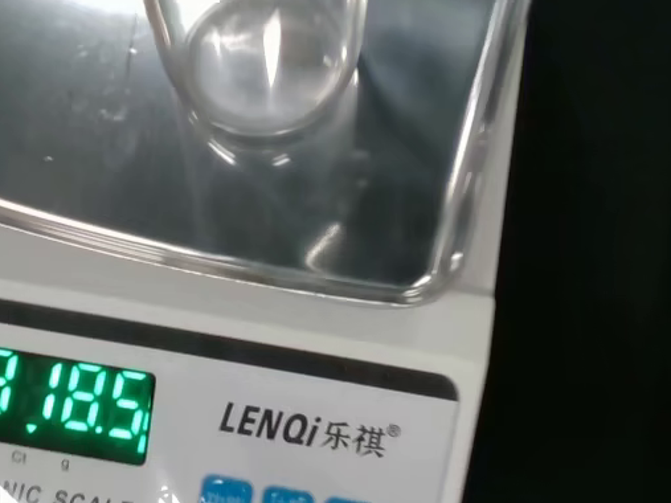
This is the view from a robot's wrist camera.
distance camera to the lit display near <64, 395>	0.206 m.
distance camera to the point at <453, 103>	0.204 m.
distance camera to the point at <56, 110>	0.200 m.
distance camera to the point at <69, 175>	0.194 m.
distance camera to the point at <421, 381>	0.200 m.
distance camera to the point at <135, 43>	0.207 m.
